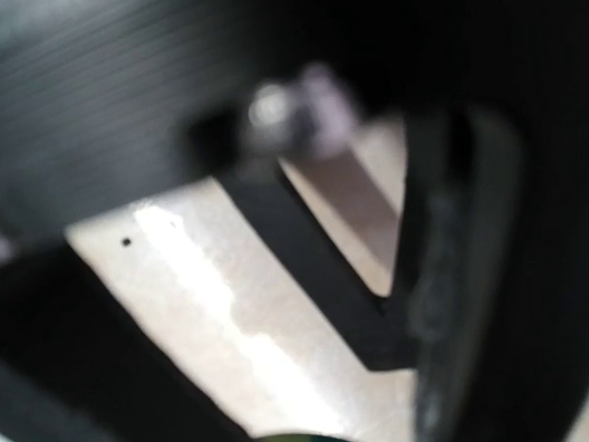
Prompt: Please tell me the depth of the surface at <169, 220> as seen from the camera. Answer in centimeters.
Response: 15.7 cm

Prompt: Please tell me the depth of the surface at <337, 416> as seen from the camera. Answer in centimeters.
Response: 16.6 cm

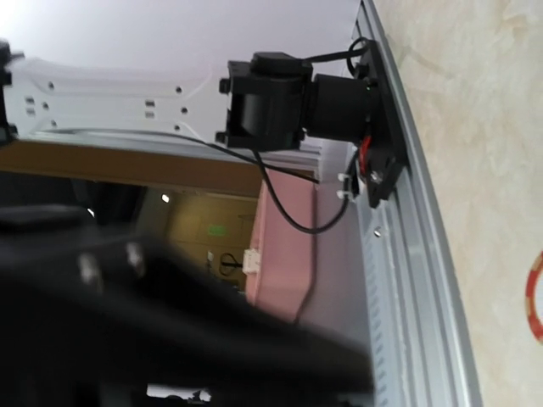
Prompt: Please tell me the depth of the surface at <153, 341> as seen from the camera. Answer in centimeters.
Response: 7.5 cm

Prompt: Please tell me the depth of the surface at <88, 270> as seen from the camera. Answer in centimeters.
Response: 9.4 cm

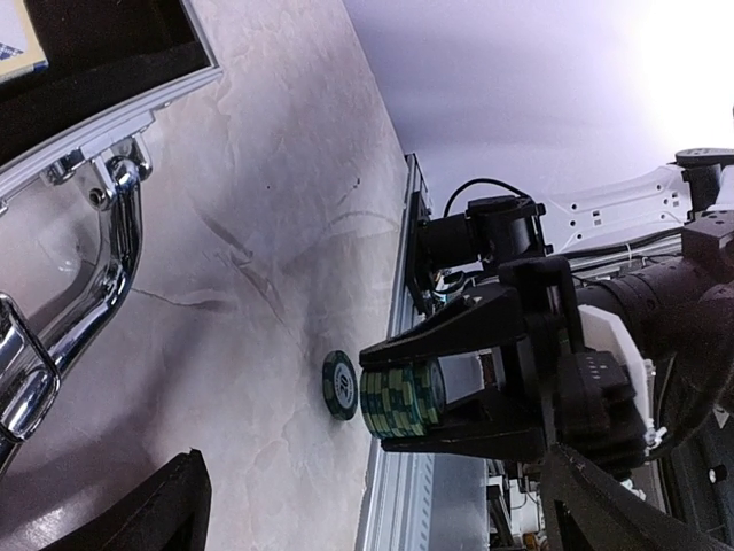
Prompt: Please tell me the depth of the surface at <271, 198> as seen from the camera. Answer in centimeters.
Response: 19.6 cm

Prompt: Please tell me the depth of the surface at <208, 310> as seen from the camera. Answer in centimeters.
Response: 13.7 cm

